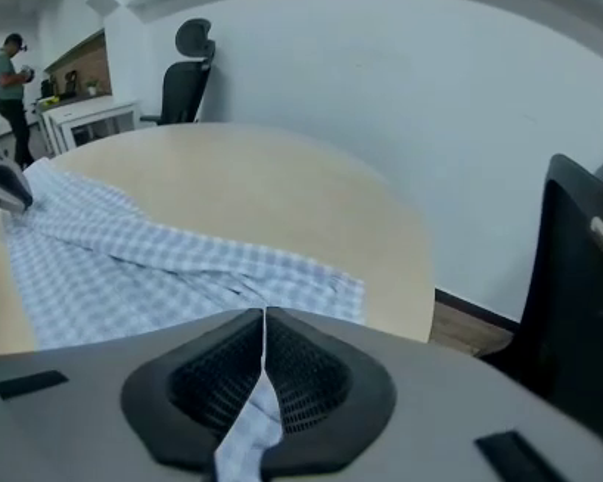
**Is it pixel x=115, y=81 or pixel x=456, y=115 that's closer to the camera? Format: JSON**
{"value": "pixel x=456, y=115"}

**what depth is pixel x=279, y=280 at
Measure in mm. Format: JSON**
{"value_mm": 255}

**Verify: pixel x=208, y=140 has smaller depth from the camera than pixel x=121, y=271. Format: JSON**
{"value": false}

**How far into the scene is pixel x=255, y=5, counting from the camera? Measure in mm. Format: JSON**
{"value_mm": 666}

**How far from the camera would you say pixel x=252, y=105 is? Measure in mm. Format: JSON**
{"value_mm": 998}

